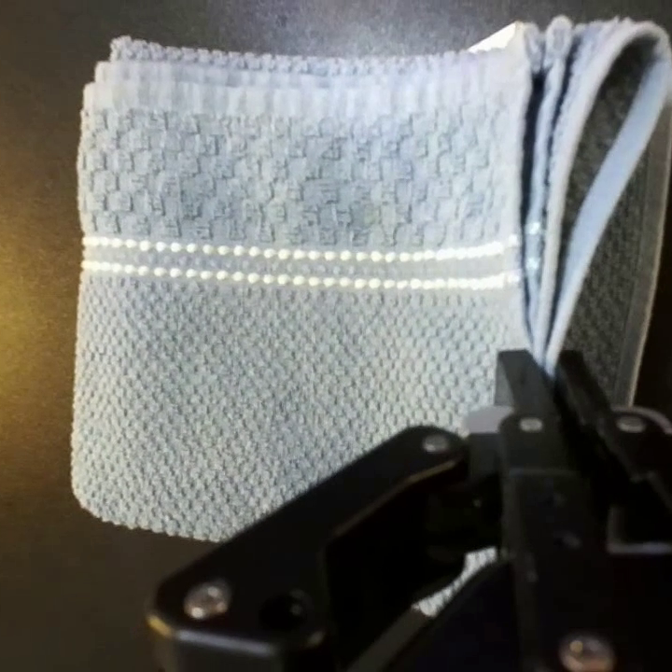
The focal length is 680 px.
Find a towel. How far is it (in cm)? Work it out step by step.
Position in the image: (371, 220)
Opposite edges: (80, 292), (655, 267)
Size in pixels = √((655 − 80)² + (292 − 267)²) = 576 px
True size ≈ 19.1 cm
Distance from the camera = focal length × true size / size in pixels = 680 × 19.1 / 576 = 22.5 cm
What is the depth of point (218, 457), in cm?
24.0
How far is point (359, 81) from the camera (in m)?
0.212
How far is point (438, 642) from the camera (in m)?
0.081
